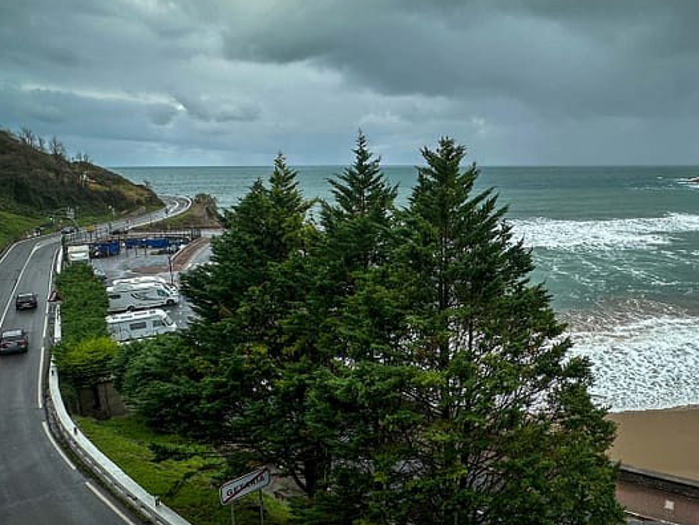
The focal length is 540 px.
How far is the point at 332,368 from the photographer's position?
12.3 meters

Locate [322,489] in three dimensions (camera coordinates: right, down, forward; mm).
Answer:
(-419, 4678, 11535)

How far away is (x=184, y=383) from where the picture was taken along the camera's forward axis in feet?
45.7

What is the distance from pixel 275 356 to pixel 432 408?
4156 mm

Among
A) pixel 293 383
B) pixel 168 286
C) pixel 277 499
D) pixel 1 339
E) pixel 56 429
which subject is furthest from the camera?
pixel 168 286

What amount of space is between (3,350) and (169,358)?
2026 cm

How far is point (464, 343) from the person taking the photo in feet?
37.7

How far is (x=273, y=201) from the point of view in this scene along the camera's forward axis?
1543 cm

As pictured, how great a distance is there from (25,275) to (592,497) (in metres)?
52.7

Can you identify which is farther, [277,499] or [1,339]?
[1,339]

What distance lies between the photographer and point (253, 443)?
1363 cm

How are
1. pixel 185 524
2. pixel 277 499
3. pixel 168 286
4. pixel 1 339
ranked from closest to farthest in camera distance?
pixel 185 524 < pixel 277 499 < pixel 1 339 < pixel 168 286

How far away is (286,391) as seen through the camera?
40.1 feet

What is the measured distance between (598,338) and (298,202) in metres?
26.3

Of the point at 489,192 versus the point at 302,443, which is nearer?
the point at 489,192

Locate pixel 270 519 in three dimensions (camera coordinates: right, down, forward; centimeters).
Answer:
(-192, 696, 1554)

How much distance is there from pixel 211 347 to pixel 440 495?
658 cm

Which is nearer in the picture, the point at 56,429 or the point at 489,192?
the point at 489,192

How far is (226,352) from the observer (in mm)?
13665

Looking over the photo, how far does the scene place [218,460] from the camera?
17.1 meters

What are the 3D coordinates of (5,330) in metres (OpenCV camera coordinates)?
(-18.73, 3.89, 36.35)

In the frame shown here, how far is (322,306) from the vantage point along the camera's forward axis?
1273cm

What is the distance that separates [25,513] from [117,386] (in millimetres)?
10805
